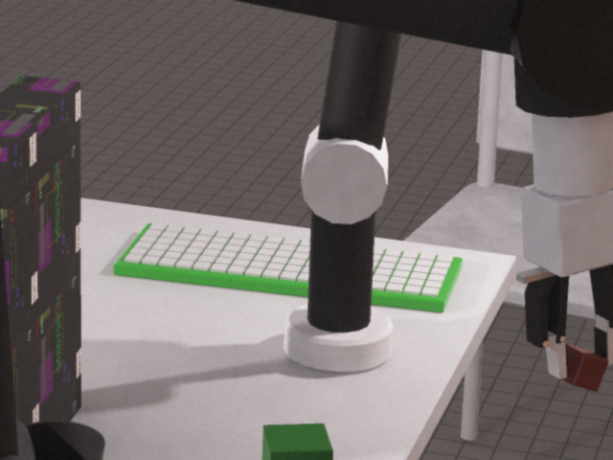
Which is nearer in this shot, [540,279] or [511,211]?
[540,279]

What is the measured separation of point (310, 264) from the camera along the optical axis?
218.7 centimetres

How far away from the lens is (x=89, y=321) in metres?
2.279

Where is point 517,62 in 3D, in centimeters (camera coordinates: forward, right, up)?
(159.8, 15.1, 11.9)

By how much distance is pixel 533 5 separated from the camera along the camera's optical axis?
1527 millimetres

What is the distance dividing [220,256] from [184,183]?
2.566 m

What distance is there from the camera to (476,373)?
377.6cm

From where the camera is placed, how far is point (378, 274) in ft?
7.810

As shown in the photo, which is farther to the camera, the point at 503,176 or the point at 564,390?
the point at 503,176

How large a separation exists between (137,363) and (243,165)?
2.921 metres

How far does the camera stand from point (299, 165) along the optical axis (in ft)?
16.758

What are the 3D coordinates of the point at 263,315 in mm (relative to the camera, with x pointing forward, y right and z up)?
(2308, -44, -88)

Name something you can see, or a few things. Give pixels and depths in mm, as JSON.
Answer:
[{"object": "keyboard", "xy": [279, 265], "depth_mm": 2392}]

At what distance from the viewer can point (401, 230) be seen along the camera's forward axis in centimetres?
474.2

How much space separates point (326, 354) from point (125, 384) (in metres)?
0.196

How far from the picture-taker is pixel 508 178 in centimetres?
507.0

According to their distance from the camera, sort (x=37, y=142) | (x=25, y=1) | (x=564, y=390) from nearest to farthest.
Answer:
(x=37, y=142) → (x=564, y=390) → (x=25, y=1)

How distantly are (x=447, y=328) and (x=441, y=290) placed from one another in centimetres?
6.7
